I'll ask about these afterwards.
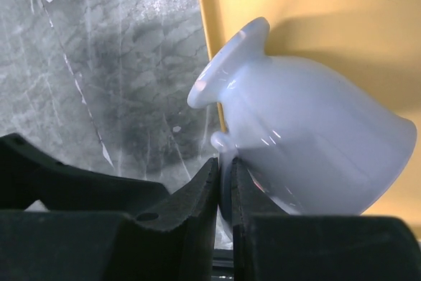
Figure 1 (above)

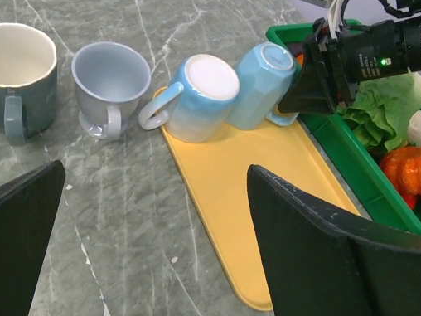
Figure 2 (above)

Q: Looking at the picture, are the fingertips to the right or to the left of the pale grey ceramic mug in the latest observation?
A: right
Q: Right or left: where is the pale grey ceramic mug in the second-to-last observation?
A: right
